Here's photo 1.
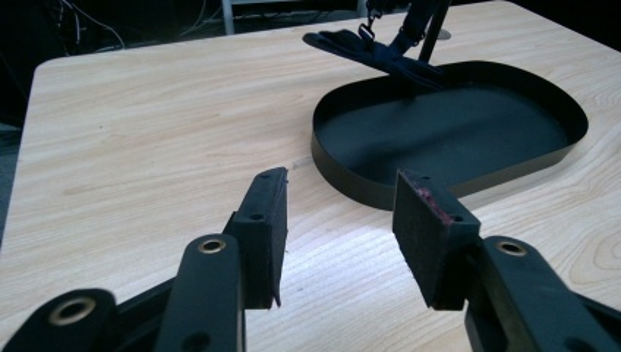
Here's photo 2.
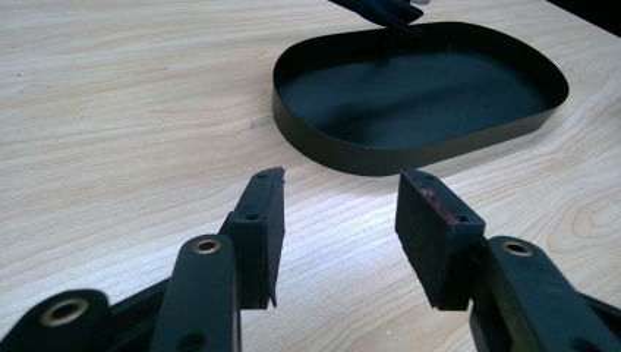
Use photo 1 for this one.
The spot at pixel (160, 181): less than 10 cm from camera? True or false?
False
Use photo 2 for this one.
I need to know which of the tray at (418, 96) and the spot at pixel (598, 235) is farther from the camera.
The tray at (418, 96) is further.
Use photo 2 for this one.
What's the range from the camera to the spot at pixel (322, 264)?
That's 18.9 cm.
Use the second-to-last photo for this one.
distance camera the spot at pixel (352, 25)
50.6 cm, roughly.
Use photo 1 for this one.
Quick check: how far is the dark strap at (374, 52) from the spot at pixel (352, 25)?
Approximately 30.8 cm.
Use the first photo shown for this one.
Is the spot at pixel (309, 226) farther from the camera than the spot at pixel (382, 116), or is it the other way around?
I'd go with the spot at pixel (382, 116).
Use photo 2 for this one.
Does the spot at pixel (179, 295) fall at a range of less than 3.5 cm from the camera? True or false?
False
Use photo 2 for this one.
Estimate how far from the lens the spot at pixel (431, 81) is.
Approximately 32.7 cm.
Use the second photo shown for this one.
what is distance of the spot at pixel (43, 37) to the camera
29.7 cm or so.
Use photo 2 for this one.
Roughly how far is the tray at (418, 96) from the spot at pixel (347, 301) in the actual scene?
Best guess: 21.4 cm.
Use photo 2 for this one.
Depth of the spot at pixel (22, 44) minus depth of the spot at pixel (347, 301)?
The spot at pixel (22, 44) is farther by 10.9 cm.
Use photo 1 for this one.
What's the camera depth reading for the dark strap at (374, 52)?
Depth: 23.7 cm.
